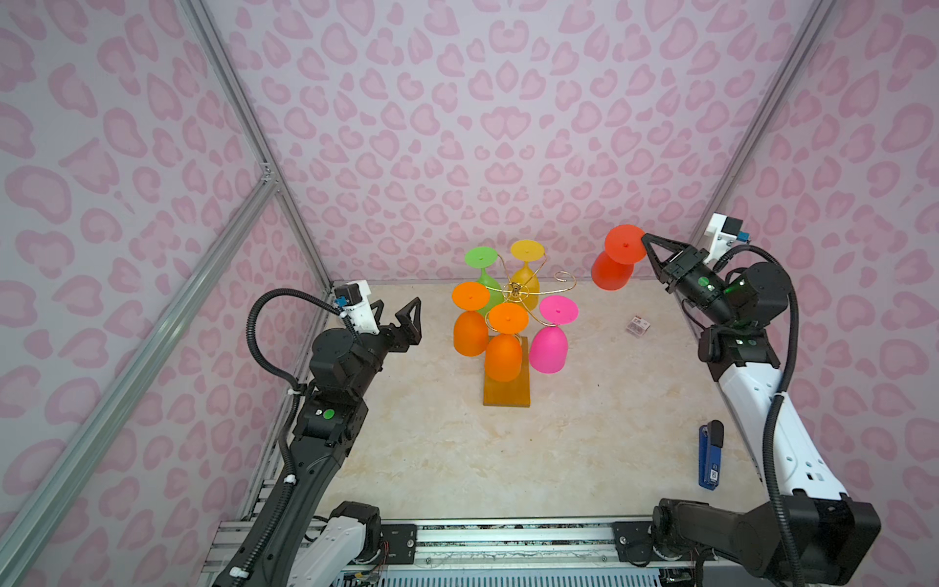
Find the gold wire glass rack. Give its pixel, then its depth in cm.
(496, 394), 94.7 cm
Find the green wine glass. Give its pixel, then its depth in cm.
(483, 258), 82.3 cm
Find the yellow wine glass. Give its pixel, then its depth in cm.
(523, 284), 78.7 cm
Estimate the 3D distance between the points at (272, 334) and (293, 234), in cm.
30.2
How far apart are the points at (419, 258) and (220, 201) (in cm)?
54.8
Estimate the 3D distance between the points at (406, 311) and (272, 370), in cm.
21.3
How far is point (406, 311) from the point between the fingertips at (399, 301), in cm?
9.0
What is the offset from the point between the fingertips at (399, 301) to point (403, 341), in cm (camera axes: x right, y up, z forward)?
2.1, -7.3, -6.4
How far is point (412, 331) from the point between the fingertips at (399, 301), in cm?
10.0
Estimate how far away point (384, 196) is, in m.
1.025
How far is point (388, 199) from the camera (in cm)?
103.2
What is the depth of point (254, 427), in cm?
89.6
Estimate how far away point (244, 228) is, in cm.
80.5
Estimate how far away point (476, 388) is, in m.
0.973
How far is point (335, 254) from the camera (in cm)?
117.7
